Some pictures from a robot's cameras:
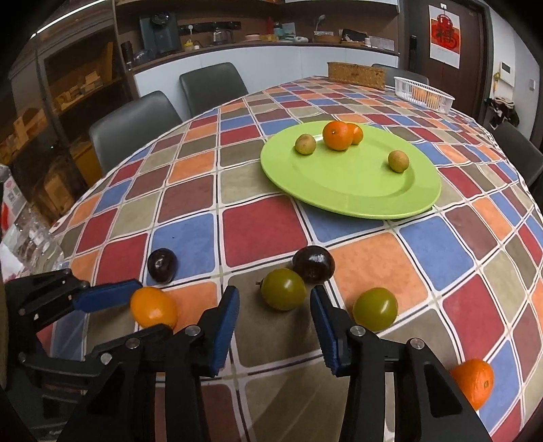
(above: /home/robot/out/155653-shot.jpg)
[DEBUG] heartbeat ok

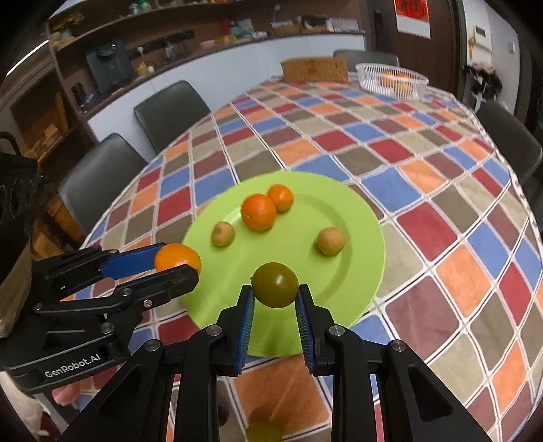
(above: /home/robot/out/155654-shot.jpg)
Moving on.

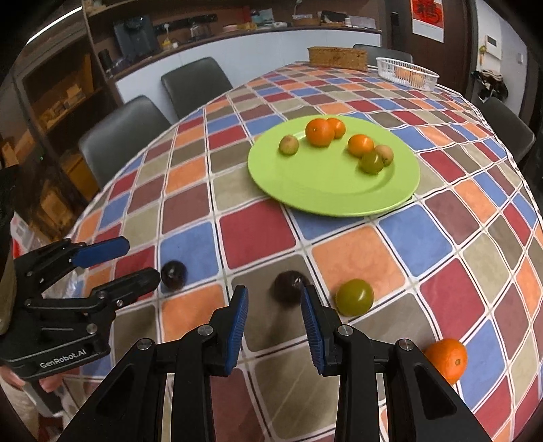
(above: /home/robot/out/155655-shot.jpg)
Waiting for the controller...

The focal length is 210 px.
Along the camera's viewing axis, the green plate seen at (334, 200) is twenty centimetres out.
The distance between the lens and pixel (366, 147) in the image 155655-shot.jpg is twenty-three centimetres.
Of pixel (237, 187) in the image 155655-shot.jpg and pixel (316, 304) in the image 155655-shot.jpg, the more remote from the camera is pixel (237, 187) in the image 155655-shot.jpg.
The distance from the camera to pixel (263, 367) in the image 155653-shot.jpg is eleven centimetres.
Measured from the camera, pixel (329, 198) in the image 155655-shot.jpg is twenty centimetres away.
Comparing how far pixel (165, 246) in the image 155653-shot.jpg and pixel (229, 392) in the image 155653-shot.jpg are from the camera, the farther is pixel (165, 246) in the image 155653-shot.jpg.
